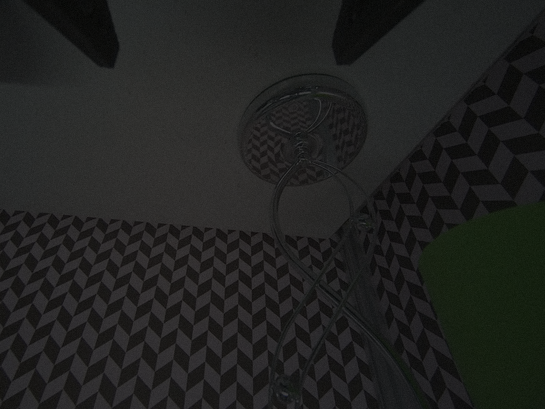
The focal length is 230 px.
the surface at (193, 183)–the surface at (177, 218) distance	12 cm
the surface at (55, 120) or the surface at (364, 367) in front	the surface at (55, 120)
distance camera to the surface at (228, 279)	43 cm
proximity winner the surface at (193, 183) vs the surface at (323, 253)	the surface at (193, 183)
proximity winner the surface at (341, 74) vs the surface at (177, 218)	the surface at (341, 74)
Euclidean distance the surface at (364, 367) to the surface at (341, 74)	41 cm
